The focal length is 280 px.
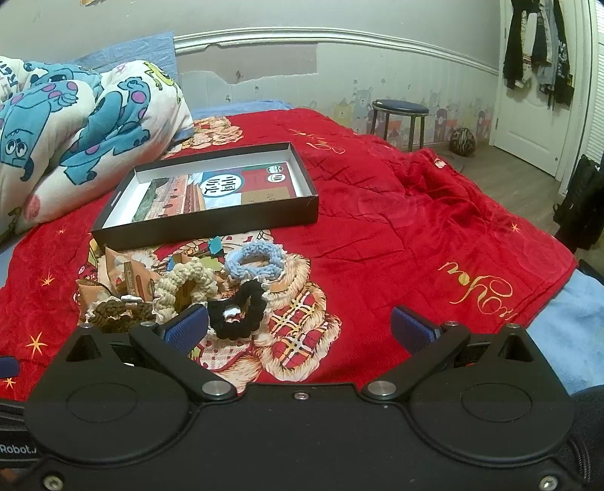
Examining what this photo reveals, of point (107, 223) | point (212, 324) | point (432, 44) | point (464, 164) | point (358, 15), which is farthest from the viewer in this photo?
point (464, 164)

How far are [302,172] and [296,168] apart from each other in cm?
3.8

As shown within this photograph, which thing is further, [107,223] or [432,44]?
[432,44]

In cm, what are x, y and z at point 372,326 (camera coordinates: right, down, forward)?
(6.0, 7.5, 22.4)

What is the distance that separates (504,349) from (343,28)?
164.5cm

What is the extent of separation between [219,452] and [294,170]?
460 mm

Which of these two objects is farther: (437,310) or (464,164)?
(464,164)

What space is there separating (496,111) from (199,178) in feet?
9.550

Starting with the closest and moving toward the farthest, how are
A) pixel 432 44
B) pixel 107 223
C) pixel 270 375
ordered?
pixel 270 375, pixel 107 223, pixel 432 44

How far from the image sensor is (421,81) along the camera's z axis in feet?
5.244

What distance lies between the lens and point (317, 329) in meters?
0.224

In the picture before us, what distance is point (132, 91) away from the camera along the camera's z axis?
0.453m

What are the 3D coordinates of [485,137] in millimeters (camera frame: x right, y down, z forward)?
(1838, -1001, 2231)

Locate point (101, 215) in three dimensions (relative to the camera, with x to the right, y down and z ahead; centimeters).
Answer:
(-29.6, -3.3, 34.1)

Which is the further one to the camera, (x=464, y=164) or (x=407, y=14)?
(x=464, y=164)

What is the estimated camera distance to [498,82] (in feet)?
6.311

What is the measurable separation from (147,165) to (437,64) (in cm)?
201.6

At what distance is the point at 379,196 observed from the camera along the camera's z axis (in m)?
0.409

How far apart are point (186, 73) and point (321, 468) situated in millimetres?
1380

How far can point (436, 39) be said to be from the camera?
144.6 cm

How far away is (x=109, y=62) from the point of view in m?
0.830

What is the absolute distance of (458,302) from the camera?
0.773 ft

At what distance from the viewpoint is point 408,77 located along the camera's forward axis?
1.541 m
